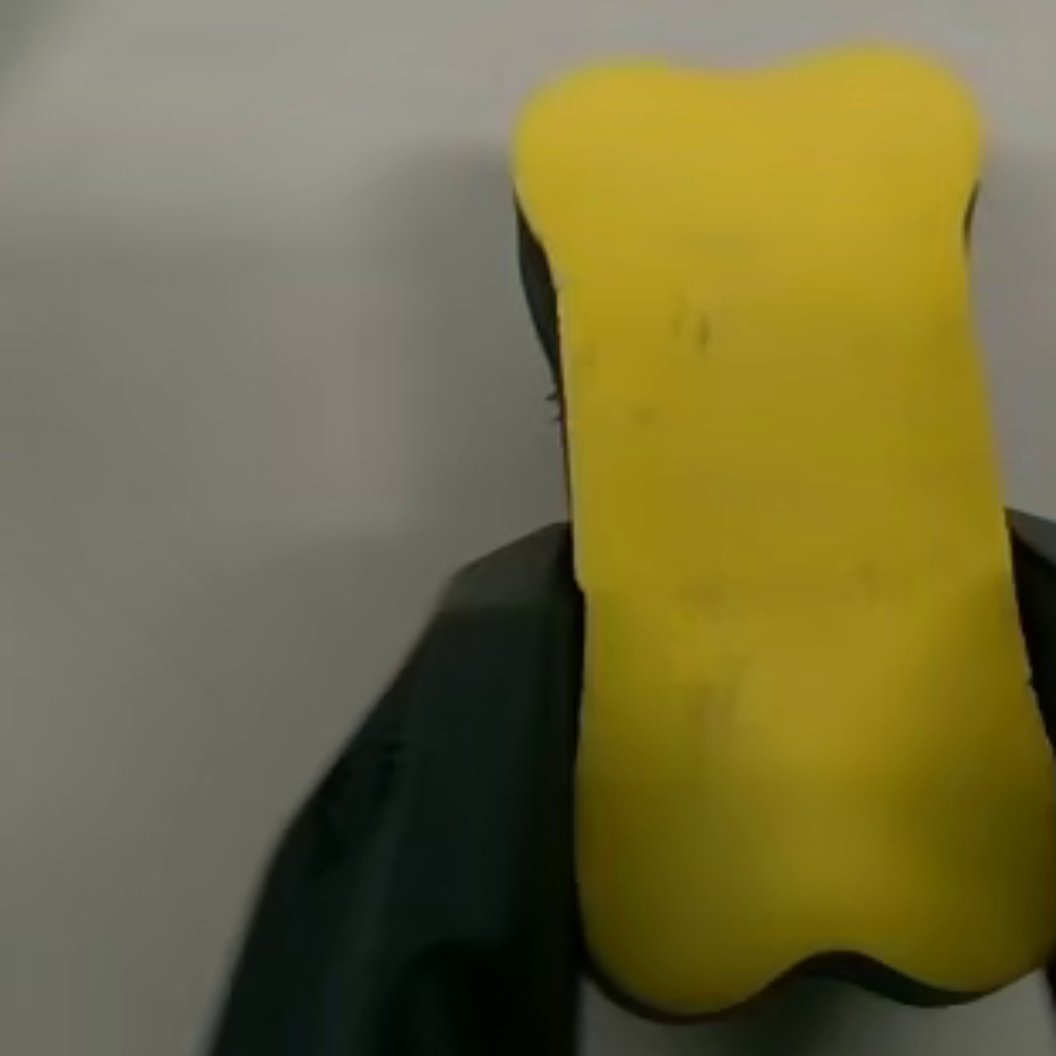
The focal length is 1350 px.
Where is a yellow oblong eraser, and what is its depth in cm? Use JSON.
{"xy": [813, 755], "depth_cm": 7.9}
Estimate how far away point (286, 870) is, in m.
0.065
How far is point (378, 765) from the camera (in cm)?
6.9
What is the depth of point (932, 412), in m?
0.091
